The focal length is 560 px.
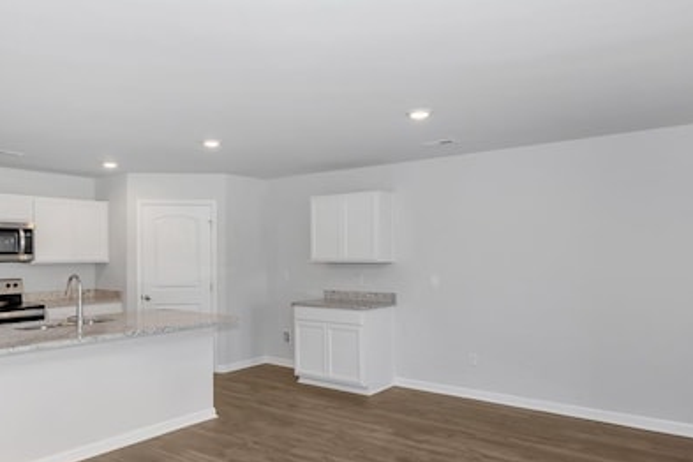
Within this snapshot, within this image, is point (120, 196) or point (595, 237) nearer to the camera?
point (595, 237)

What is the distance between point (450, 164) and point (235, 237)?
8.64 ft

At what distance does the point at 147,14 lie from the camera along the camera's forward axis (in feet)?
7.32

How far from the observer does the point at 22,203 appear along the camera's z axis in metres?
5.71

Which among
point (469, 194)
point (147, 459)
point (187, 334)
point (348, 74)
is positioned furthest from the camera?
point (469, 194)

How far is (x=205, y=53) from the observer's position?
2.67m

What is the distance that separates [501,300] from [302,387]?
7.27 feet

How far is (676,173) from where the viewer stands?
4.54 meters

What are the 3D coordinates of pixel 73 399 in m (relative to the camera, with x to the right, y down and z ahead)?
(-1.91, 1.18, 3.76)

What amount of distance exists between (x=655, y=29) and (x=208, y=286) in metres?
5.09

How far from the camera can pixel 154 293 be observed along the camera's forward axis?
6.33m

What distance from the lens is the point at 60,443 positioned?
3661 mm

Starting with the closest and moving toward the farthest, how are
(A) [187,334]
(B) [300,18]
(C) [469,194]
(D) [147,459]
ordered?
1. (B) [300,18]
2. (D) [147,459]
3. (A) [187,334]
4. (C) [469,194]

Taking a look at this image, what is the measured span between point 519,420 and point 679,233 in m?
1.94

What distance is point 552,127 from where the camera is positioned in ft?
14.8

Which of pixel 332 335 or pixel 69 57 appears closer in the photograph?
pixel 69 57

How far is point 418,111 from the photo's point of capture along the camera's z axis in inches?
153

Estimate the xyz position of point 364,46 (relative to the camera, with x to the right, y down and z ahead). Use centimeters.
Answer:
(7, -84, 266)

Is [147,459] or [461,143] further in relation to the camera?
[461,143]

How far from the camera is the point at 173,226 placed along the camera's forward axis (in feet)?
20.9

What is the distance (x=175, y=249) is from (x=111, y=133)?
231 centimetres

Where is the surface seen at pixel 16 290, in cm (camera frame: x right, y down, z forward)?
(-362, 65, 591)

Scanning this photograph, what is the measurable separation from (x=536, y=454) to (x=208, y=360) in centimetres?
270
